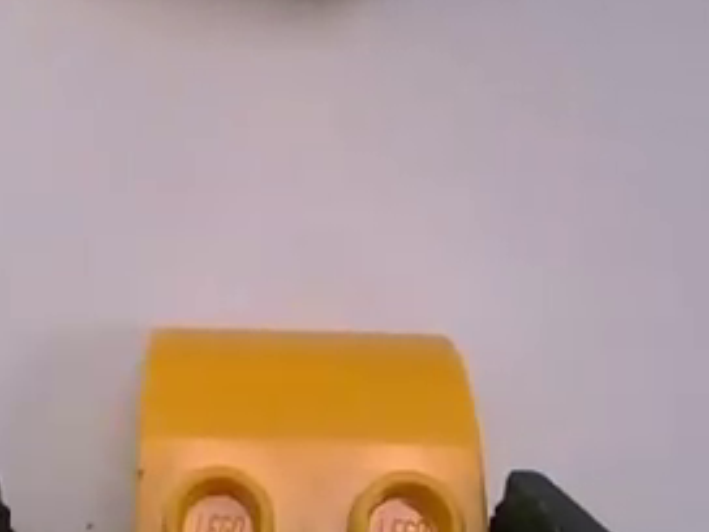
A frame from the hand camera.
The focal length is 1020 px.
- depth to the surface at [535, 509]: 0.087 m
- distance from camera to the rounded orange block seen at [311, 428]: 0.092 m
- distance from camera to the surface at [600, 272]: 0.129 m
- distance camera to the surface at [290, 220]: 0.126 m
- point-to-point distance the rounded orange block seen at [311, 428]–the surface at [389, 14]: 0.070 m
